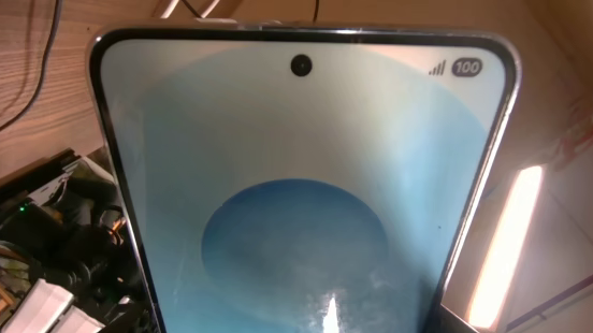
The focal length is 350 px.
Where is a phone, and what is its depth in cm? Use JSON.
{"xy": [302, 139], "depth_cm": 6.4}
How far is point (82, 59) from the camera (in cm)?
38.0
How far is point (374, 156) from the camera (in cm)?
6.5
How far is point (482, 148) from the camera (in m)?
0.064
